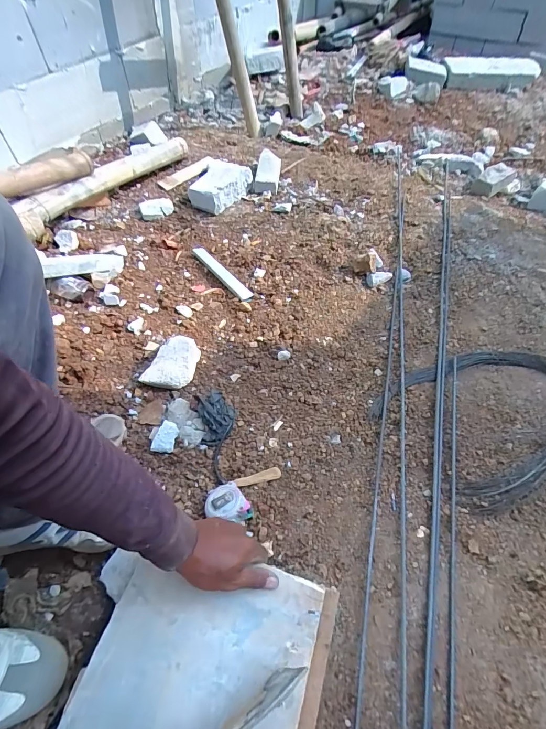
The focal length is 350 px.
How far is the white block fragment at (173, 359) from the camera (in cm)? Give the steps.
Edges: (190, 338), (156, 387)
Actual span ≈ 12.4 cm
Span in the image = √((190 - 156)² + (387 - 338)²) = 60 px
Distance = focal length · actual span / span in the image = 350 · 12.4 / 60 = 72.3 cm
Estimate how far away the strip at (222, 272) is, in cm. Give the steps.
Edges: (193, 248), (250, 300)
Actual span ≈ 20.9 cm
Span in the image = √((250 - 193)² + (300 - 248)²) = 77 px
Distance = focal length · actual span / span in the image = 350 · 20.9 / 77 = 95.0 cm
